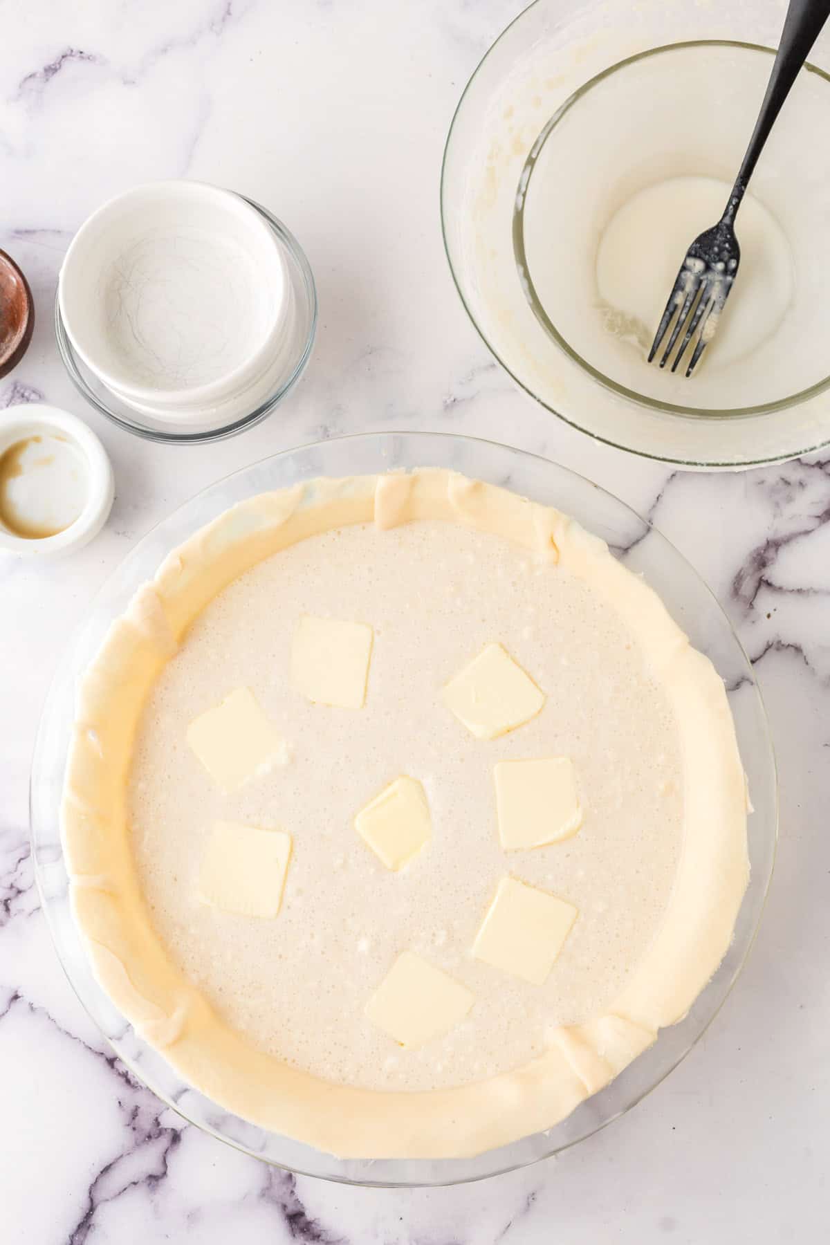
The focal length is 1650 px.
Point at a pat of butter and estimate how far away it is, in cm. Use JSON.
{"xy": [417, 1001], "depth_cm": 58.3}
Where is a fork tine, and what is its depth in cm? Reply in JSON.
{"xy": [683, 314], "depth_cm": 56.7}
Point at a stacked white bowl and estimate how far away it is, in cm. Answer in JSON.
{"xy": [180, 303], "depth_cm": 61.6}
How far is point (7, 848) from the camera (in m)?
0.630
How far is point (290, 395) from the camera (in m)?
0.634
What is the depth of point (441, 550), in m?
0.604
